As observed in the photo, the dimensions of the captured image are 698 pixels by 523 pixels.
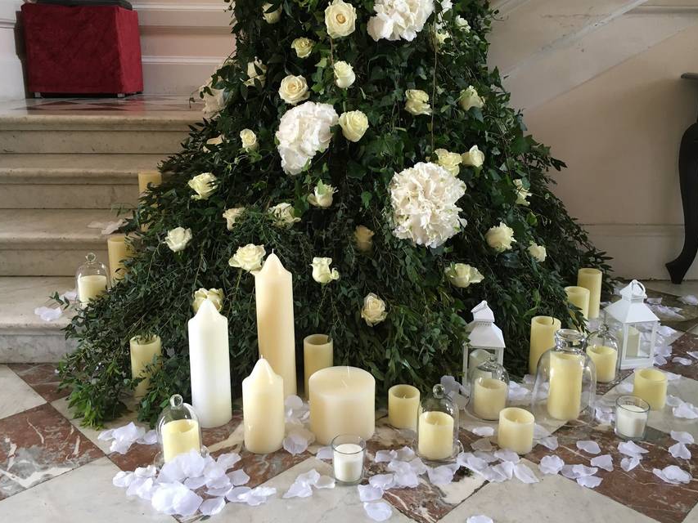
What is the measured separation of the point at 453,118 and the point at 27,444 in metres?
1.38

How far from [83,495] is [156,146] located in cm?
174

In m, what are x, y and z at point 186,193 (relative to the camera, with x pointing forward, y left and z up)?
(1.96, 0.47, 0.20)

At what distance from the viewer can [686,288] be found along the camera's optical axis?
2.72 metres

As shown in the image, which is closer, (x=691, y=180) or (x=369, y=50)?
(x=369, y=50)

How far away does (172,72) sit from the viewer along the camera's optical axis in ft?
14.3

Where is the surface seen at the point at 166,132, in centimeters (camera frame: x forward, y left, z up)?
(282, 75, 53)

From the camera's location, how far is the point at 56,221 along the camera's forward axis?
98.3 inches

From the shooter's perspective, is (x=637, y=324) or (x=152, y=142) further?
(x=152, y=142)

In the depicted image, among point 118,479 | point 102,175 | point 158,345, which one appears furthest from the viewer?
point 102,175

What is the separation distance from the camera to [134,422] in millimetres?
1676

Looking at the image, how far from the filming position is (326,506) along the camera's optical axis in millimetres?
1358

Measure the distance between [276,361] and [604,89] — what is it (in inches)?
69.6

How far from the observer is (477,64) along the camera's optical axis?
6.90 feet

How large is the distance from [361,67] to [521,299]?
80cm

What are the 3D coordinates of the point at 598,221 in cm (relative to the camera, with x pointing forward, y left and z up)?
(280, -102, 17)

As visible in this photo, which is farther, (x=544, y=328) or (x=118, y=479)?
(x=544, y=328)

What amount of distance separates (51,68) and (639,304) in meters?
3.40

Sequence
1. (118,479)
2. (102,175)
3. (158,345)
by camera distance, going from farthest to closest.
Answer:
1. (102,175)
2. (158,345)
3. (118,479)

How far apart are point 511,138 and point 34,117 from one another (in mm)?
1925

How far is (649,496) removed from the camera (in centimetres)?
139

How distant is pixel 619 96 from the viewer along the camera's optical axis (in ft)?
8.74

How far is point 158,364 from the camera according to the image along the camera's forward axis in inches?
67.5
